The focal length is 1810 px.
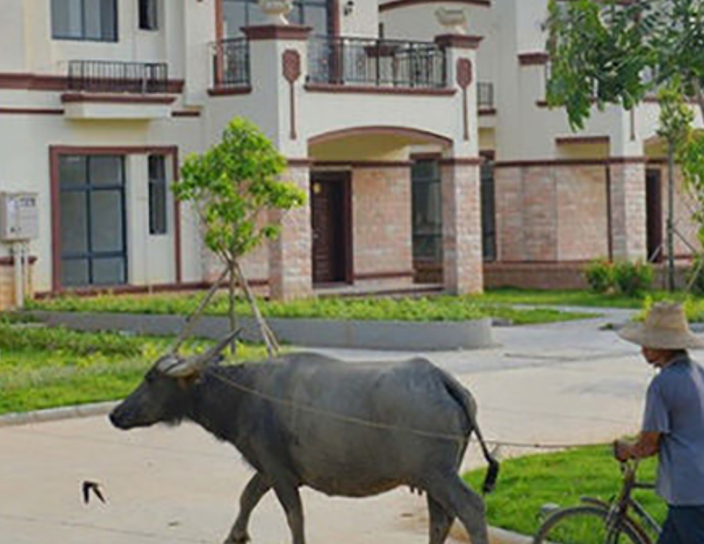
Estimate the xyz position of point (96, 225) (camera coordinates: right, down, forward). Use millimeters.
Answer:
(-4627, -835, 32723)

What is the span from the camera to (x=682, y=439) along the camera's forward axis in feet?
27.3

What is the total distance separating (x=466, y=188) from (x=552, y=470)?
72.0 feet

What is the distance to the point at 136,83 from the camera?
3266 centimetres

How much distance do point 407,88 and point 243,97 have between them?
3403 mm

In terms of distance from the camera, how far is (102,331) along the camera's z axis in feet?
93.1

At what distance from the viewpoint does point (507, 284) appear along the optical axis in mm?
40290

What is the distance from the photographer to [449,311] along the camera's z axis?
2647cm

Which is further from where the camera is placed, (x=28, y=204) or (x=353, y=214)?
(x=353, y=214)

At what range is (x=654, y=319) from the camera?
850 cm

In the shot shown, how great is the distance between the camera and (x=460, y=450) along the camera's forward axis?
10.3 meters

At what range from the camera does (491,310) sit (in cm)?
3086

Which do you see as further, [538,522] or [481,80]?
[481,80]

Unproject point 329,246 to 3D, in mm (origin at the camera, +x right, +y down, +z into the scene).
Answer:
(-464, -514, 37000)

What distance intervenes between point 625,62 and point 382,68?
2286cm

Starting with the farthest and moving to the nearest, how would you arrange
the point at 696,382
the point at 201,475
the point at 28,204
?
the point at 28,204
the point at 201,475
the point at 696,382

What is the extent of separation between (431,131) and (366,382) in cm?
2454

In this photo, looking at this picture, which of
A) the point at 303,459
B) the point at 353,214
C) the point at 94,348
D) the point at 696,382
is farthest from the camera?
the point at 353,214

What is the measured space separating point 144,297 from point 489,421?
46.5 ft

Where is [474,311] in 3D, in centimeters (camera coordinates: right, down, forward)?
(182, 58, 2670)

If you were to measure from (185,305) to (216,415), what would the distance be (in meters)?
17.2

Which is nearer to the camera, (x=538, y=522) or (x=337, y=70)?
(x=538, y=522)

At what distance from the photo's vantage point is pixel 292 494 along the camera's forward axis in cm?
1079
